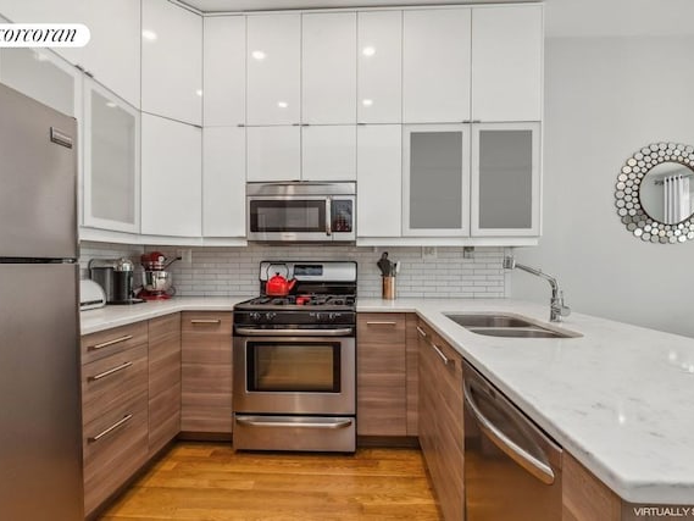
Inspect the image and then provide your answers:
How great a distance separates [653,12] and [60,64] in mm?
3556

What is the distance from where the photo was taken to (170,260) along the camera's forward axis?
297 centimetres

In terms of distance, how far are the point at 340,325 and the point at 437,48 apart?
1887mm

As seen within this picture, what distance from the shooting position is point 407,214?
102 inches

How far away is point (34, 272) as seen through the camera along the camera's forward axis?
1101 millimetres

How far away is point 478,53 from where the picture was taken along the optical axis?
252 centimetres

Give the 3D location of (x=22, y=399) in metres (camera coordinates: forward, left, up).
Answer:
(1.06, 0.88, -0.38)

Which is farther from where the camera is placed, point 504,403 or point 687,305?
point 687,305

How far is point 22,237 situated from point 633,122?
3.62 meters

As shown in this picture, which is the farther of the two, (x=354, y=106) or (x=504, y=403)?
(x=354, y=106)

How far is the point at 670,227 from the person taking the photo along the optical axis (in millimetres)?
2836

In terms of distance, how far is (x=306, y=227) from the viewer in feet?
8.56

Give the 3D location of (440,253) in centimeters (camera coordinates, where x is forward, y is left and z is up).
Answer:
(292, -70, 6)

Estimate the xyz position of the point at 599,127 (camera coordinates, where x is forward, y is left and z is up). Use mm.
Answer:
(2880, -1864, 983)

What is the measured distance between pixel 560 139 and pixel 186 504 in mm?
3293

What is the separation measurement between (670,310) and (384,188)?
2.32 m

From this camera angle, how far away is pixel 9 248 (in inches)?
40.5

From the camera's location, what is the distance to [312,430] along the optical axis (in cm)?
230

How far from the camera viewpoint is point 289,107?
103 inches

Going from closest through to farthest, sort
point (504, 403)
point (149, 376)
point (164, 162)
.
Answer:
point (504, 403) < point (149, 376) < point (164, 162)

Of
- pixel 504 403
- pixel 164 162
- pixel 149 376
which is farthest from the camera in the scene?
pixel 164 162

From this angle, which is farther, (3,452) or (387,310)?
(387,310)

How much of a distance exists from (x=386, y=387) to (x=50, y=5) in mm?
2559
